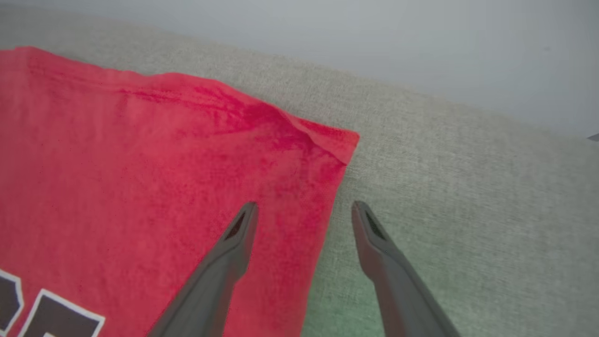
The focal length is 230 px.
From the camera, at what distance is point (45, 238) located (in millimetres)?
141

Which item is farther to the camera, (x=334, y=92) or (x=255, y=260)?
(x=334, y=92)

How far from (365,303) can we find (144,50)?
0.856ft

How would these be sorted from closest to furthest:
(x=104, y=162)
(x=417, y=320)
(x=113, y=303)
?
(x=417, y=320) → (x=113, y=303) → (x=104, y=162)

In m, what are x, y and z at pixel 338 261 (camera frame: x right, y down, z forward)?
(0.022, 0.044, 0.134)

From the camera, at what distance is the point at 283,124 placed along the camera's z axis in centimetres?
16.4

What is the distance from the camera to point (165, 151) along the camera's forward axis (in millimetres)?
163

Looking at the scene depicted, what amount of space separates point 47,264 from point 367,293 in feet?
0.636

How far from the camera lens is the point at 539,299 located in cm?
12.4

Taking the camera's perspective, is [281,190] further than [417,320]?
Yes

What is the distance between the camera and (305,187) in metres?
0.146

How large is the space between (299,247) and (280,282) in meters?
0.022

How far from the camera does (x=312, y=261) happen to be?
13.4cm

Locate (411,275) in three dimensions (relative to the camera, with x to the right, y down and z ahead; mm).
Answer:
(33, 26, 68)

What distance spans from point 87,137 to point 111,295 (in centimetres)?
12.0

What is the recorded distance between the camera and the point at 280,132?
0.164 metres

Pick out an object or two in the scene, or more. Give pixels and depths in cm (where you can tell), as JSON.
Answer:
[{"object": "pale wall", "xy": [374, 37]}, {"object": "red cloth", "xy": [141, 164], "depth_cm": 15.8}, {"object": "cushion", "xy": [468, 187], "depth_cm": 14.5}]

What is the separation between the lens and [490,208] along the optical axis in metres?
0.141
